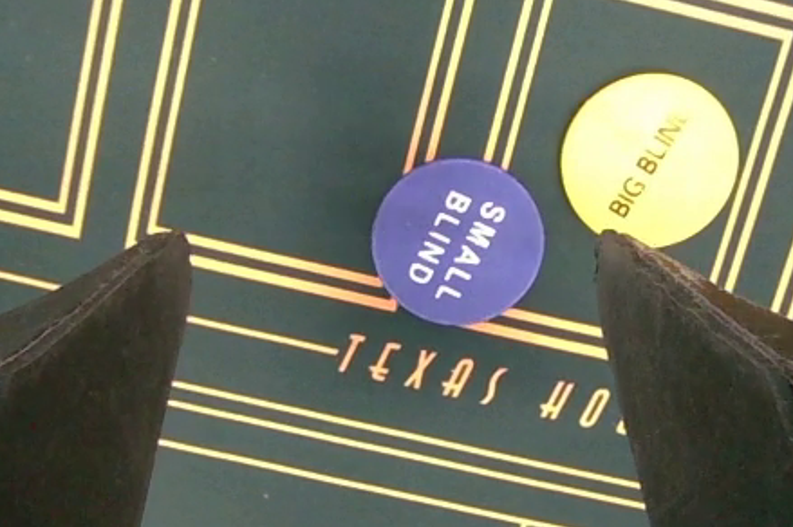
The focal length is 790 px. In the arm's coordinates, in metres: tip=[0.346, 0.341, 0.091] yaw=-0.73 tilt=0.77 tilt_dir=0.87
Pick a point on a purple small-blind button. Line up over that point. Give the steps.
Purple small-blind button: at (459, 221)
Where the gripper would land: (396, 240)
Offset right in the picture: about 0.018 m
Offset up in the picture: about 0.005 m
Picture right, in the arm's axes = (cos(yaw), sin(yaw)) = (cos(-0.73), sin(-0.73)) = (0.745, -0.667)
Picture up, in the arm's axes = (-sin(yaw), cos(yaw)) = (0.667, 0.745)
Move = offset right * picture right + offset up * picture up = 0.018 * (0.745, -0.667) + 0.005 * (0.667, 0.745) = (0.017, -0.008) m
Goal = tip + move = (0.346, 0.341) + (0.017, -0.008) = (0.363, 0.333) m
Distance to move = sqrt(0.017^2 + (-0.008)^2) = 0.019 m
Already lined up (within 0.02 m)? 0.019 < 0.02, so yes
